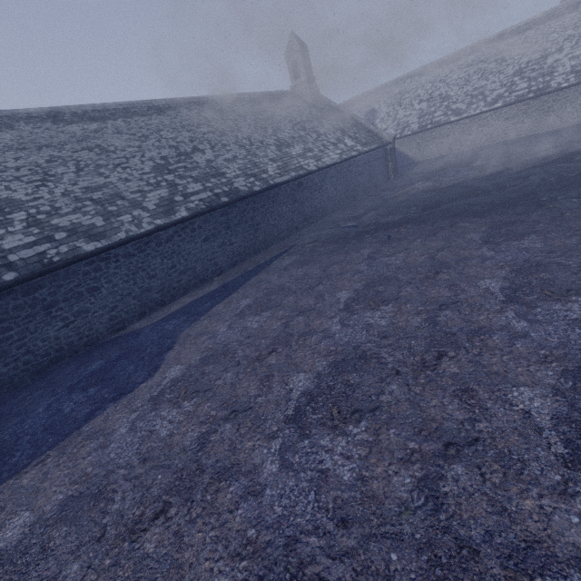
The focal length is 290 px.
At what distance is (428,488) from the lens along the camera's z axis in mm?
3164

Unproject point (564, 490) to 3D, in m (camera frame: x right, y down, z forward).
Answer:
(2.66, 1.94, 2.82)

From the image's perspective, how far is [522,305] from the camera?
542 cm

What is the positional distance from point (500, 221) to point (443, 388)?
25.4 ft

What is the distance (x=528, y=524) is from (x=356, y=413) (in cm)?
207

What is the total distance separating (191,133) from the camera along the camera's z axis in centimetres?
1590

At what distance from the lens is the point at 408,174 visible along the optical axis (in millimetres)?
24609

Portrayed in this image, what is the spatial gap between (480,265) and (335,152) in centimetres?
1537

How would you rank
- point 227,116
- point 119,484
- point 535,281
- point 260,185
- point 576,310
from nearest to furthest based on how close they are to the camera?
point 119,484, point 576,310, point 535,281, point 260,185, point 227,116

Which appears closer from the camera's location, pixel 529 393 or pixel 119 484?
pixel 529 393

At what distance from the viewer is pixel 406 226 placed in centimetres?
1183

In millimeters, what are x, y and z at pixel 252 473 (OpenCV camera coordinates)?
(-510, 2478, 3936)

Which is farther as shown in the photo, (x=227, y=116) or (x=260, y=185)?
(x=227, y=116)

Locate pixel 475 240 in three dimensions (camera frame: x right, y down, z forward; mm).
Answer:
(5515, -1504, 8672)

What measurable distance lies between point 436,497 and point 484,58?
39020 millimetres

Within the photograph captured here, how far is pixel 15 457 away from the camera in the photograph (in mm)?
5699

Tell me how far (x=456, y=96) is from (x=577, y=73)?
8.86m

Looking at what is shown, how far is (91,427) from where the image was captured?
5.89 m

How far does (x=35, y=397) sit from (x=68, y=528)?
5341mm

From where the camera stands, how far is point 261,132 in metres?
18.2

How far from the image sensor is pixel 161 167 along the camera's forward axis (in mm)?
13320

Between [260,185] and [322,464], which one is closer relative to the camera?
[322,464]

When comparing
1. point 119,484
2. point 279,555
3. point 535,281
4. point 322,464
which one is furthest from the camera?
point 535,281
